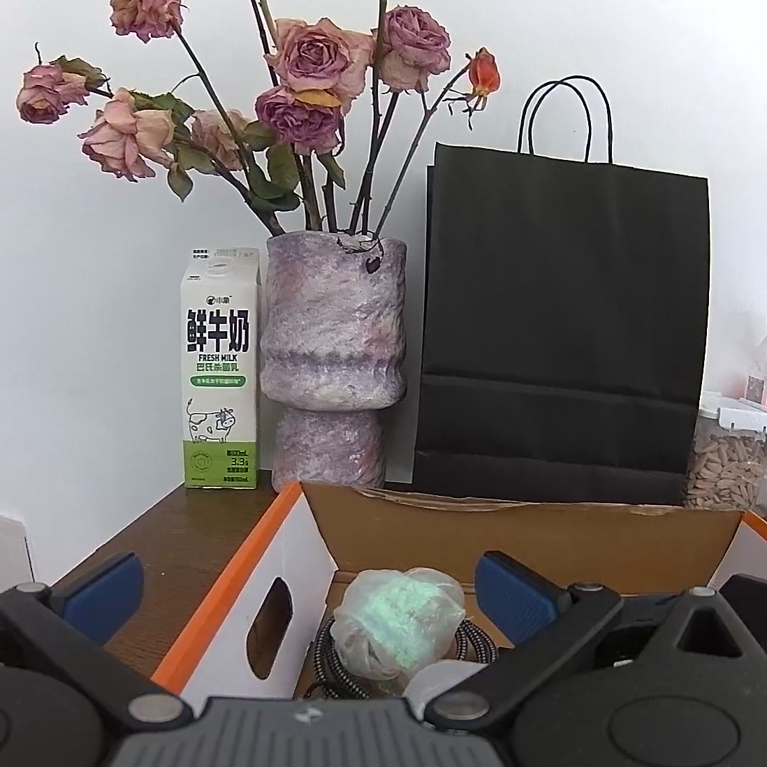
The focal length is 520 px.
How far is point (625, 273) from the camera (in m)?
0.353
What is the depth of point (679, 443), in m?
0.362
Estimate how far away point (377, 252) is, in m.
0.395
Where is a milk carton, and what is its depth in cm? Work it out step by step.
Pixel: (223, 279)
Edge pixels: (218, 487), (220, 249)
Size in the image = √((220 − 218)² + (487 − 249)²) = 238 px
Physical size ≈ 22.5 cm
Depth = focal length × physical size ÷ size in the image = 520 × 22.5 ÷ 238 = 49.2 cm
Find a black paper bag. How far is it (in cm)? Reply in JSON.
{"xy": [568, 276], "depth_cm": 37.0}
